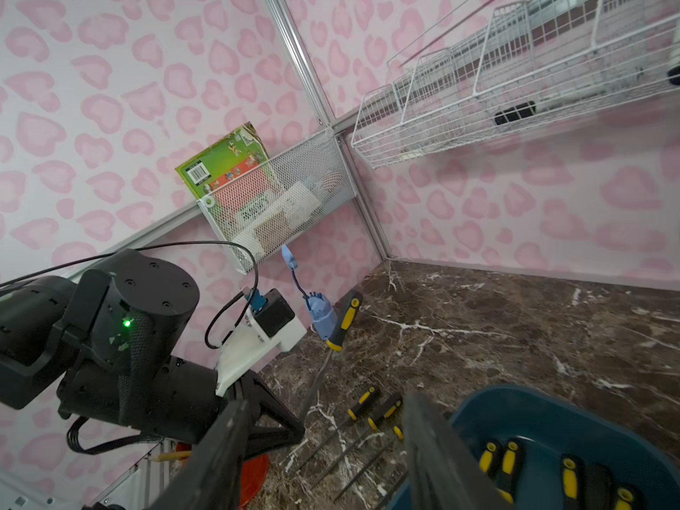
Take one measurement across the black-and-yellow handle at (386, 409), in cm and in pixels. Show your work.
True size ≈ 6.2 cm
Endpoints: (370, 426), (401, 395)
Size in the image = √((401 − 370)² + (426 − 395)²) = 44 px
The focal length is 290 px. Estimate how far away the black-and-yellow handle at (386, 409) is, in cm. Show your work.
Depth = focal length × true size / size in the image = 290 × 6.2 / 44 = 40.9 cm
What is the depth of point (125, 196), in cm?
61.3
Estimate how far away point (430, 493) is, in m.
0.07
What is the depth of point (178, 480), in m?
0.06
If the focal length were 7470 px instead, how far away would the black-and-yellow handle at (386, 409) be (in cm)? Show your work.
Depth = focal length × true size / size in the image = 7470 × 6.2 / 44 = 1052.6 cm
